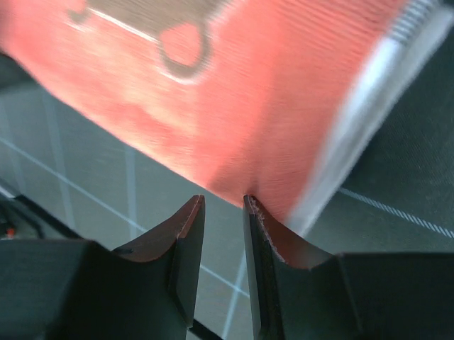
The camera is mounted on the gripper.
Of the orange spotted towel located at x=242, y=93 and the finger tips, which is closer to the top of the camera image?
the orange spotted towel located at x=242, y=93
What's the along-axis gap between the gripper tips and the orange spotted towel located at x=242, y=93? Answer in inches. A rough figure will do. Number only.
1
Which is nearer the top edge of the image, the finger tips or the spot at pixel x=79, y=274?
the finger tips
